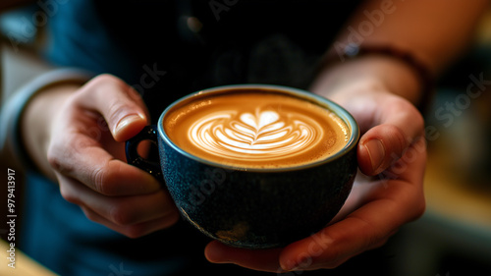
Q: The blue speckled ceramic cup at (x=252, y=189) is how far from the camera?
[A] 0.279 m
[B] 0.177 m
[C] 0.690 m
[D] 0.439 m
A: A
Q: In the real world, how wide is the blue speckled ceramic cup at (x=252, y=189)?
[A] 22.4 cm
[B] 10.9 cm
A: B
